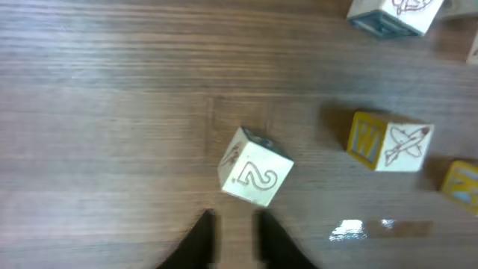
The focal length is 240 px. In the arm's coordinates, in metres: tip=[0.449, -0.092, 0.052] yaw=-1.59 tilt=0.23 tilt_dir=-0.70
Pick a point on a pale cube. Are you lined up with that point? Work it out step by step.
Pale cube: at (390, 137)
Where the gripper would land: (230, 185)
Error right in the image ~ 0.090 m
Error up in the image ~ 0.021 m
Image right, in the arm's axes = (cos(yaw), sin(yaw)) = (cos(-1.59), sin(-1.59)) = (-0.019, -1.000)
Image up, in the arm's axes = (-sin(yaw), cos(yaw)) = (1.000, -0.019)
Move = error right * image right + error up * image up = 0.090 * (-0.019, -1.000) + 0.021 * (1.000, -0.019) = (0.019, -0.090) m
Target = tip + move = (0.449, -0.092) + (0.019, -0.090) = (0.468, -0.182) m
Distance to move = sqrt(0.019**2 + (-0.090)**2) = 0.092 m
Lined up (within 0.02 m)? 0.092 >= 0.02, so no
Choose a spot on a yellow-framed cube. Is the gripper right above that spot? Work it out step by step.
Yellow-framed cube: at (460, 184)
Where the gripper would land: (230, 185)
Error right in the image ~ 0.172 m
Error up in the image ~ -0.024 m
Image right, in the arm's axes = (cos(yaw), sin(yaw)) = (cos(-1.59), sin(-1.59)) = (-0.019, -1.000)
Image up, in the arm's axes = (-sin(yaw), cos(yaw)) = (1.000, -0.019)
Move = error right * image right + error up * image up = 0.172 * (-0.019, -1.000) + (-0.024) * (1.000, -0.019) = (-0.027, -0.172) m
Target = tip + move = (0.449, -0.092) + (-0.027, -0.172) = (0.422, -0.264) m
Distance to move = sqrt((-0.027)**2 + (-0.172)**2) = 0.174 m
Lined up (within 0.02 m)? 0.174 >= 0.02, so no
